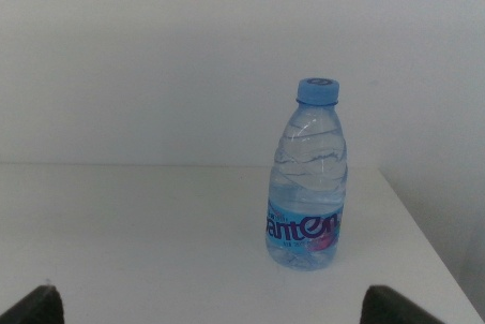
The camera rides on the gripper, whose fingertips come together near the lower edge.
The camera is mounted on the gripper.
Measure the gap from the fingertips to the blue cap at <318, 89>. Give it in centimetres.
Close to 29.9 centimetres.

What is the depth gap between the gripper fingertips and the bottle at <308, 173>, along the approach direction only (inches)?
Something like 11.2 inches.

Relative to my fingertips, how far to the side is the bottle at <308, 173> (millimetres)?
I'd say 95 millimetres right.

